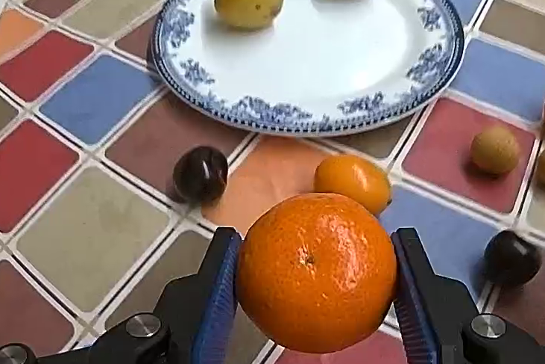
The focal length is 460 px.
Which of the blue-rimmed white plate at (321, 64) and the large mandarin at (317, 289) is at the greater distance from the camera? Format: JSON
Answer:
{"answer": "blue-rimmed white plate"}
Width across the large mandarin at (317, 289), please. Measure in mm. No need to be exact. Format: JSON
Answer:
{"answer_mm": 36}
